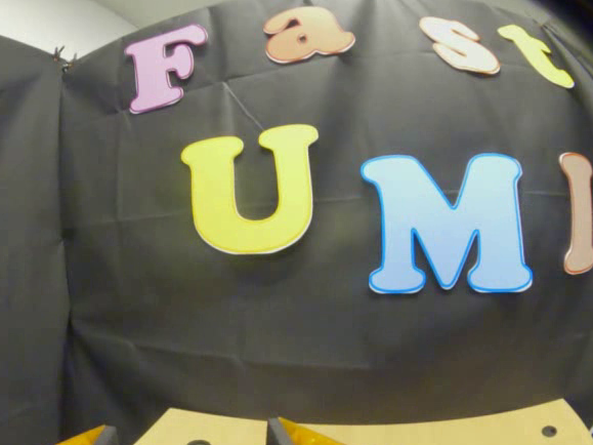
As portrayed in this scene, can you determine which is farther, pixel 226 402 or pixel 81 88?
pixel 81 88

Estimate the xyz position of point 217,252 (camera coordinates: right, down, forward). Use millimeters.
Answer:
(-195, 84, 791)

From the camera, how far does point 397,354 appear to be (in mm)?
695

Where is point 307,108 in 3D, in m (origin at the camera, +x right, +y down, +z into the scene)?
(0.049, -0.340, 0.827)

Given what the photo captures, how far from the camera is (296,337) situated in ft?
2.409

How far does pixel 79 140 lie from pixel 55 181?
0.660 feet

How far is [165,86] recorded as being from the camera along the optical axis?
0.918 meters

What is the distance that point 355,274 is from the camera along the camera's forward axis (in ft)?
2.418

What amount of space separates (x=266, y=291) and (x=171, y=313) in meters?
0.273

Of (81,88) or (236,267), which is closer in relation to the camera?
(236,267)

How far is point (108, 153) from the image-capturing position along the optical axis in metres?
0.900

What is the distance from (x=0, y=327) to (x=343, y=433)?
39.67 inches

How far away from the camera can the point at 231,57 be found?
87.9cm

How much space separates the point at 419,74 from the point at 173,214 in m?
0.821

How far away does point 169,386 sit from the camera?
29.93 inches

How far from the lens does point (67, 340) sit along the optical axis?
0.827 metres

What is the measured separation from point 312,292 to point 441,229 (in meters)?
0.351

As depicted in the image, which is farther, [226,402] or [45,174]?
[45,174]

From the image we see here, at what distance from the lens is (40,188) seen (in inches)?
34.19

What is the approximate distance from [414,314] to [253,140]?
61.8 centimetres

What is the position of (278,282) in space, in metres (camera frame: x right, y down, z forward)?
(-0.041, 0.158, 0.759)
